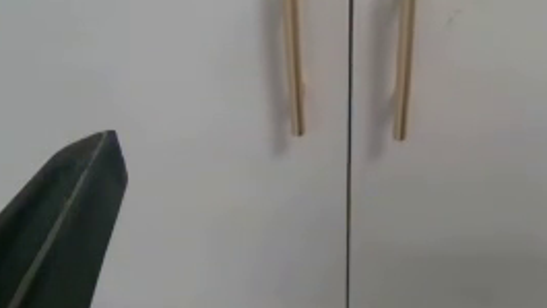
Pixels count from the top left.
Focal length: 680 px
Q1. Which object, pixel x=298, y=193 or pixel x=269, y=13, has more distance to the camera?
a) pixel x=298, y=193
b) pixel x=269, y=13
A1. a)

Q2. Okay, pixel x=294, y=52 versus pixel x=23, y=118: which one's closer to the camera?
a) pixel x=23, y=118
b) pixel x=294, y=52
A2. b)

Q3. I'd like the distance from the camera to pixel x=236, y=56.
a) 14 centimetres
b) 26 centimetres
c) 49 centimetres
d) 7 centimetres
A3. c)

Q4. Calculate the distance from pixel x=382, y=127 to pixel x=23, y=118.
a) 62 centimetres
b) 29 centimetres
A4. b)

Q5. Give me the range from the camera to pixel x=382, y=127.
a) 32 centimetres
b) 82 centimetres
c) 131 centimetres
d) 52 centimetres
A5. d)

Q6. Find the distance between pixel x=242, y=87 and the camera.
a) 31 centimetres
b) 83 centimetres
c) 135 centimetres
d) 51 centimetres
A6. d)

